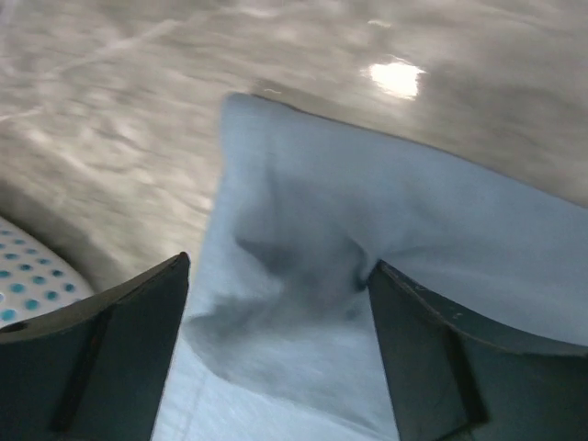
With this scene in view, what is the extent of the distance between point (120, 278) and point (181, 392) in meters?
0.084

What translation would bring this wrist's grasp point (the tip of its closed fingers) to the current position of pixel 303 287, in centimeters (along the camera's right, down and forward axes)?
(1.1, 1.2, 1.8)

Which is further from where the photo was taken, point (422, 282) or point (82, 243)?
point (82, 243)

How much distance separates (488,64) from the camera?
0.116 m

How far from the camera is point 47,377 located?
65 mm

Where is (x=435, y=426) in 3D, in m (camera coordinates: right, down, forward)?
(0.033, 0.047, 0.081)

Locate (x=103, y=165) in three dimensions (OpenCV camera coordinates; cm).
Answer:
(-10.4, -3.1, 19.6)

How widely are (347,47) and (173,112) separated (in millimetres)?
86

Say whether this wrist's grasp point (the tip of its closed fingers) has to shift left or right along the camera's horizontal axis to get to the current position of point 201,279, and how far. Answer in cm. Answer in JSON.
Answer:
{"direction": "left", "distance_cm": 4.2}

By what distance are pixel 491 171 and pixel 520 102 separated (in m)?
0.024

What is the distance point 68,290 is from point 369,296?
0.174 m

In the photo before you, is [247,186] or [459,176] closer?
[459,176]

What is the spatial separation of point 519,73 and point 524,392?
0.102 meters

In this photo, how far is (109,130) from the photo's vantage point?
0.186 m

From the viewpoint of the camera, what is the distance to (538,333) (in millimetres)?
134

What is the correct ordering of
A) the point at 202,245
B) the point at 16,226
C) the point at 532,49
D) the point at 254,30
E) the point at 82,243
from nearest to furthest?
1. the point at 532,49
2. the point at 254,30
3. the point at 202,245
4. the point at 82,243
5. the point at 16,226

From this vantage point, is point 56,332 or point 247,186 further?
point 247,186

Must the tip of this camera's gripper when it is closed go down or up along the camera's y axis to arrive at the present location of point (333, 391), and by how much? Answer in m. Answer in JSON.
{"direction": "down", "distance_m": 0.067}

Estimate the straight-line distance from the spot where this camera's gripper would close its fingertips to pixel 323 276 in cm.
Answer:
2.4

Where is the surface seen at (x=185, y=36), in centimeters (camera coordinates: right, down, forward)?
(-4.6, -8.0, 15.4)

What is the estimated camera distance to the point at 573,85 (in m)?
0.110

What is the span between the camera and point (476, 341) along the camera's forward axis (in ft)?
0.214

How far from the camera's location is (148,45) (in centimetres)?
16.2

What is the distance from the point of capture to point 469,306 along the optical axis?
142 mm

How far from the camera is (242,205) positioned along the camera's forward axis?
166 millimetres

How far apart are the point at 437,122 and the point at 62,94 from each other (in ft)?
0.624

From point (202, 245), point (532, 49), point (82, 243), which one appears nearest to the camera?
point (532, 49)
